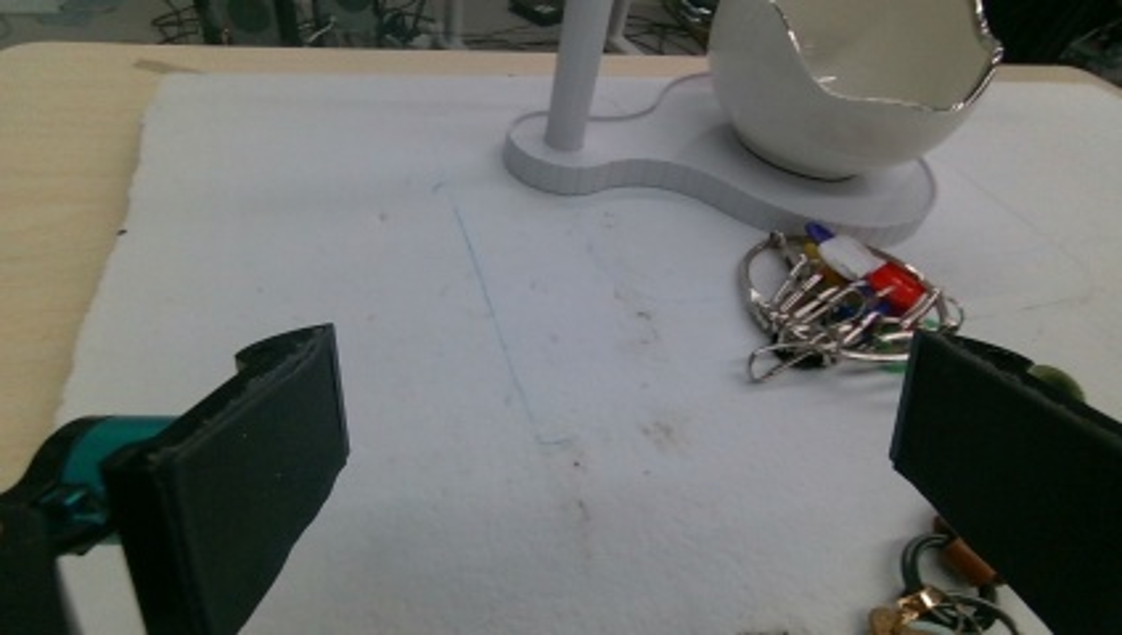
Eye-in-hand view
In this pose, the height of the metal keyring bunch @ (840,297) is 0.024 meters.
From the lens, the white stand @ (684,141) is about 0.315 meters away.
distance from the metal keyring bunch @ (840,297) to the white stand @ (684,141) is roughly 0.129 meters
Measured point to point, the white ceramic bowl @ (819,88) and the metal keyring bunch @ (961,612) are 0.208 meters apart.
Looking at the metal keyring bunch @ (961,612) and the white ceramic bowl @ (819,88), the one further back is the white ceramic bowl.
